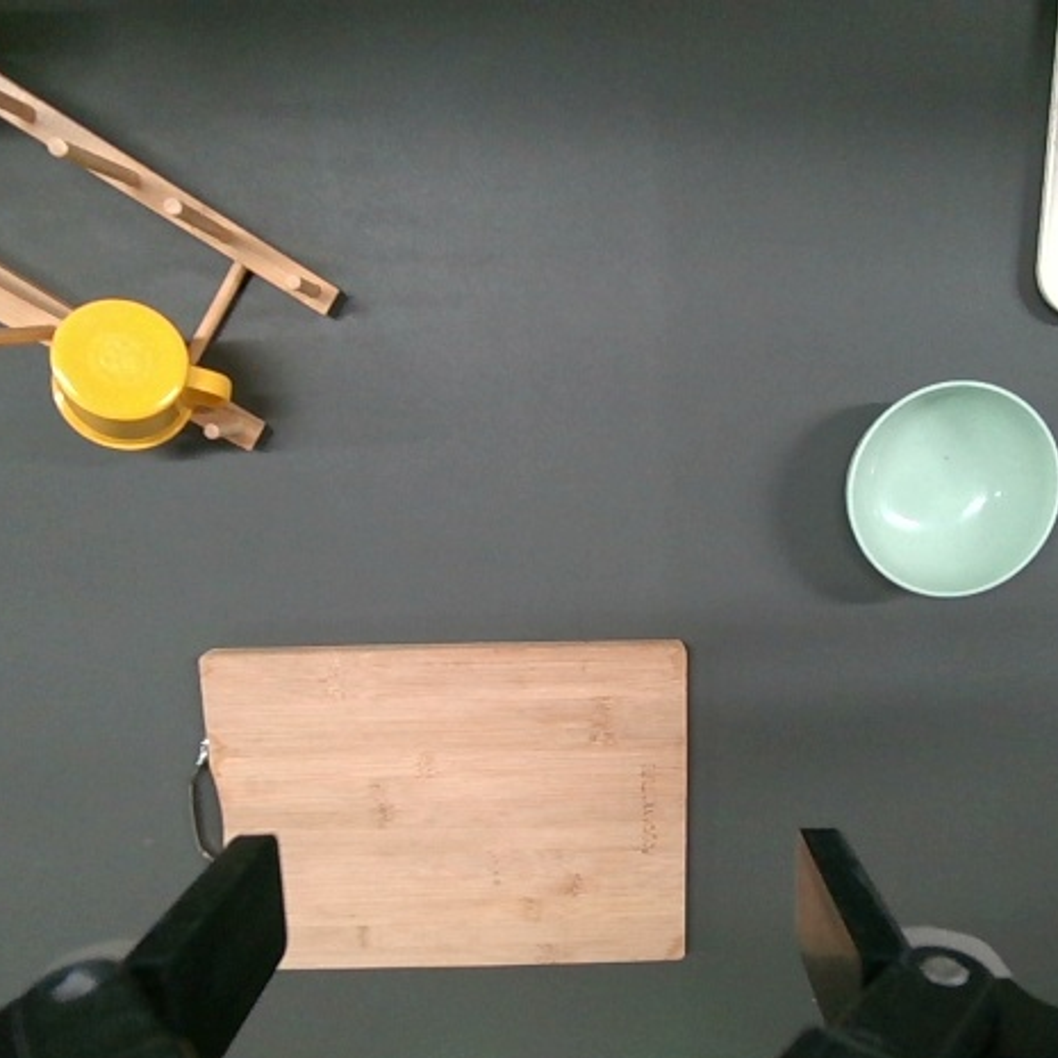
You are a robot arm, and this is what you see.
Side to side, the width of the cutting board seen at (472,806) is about 324 millimeters.
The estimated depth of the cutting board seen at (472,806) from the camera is 615 millimeters.
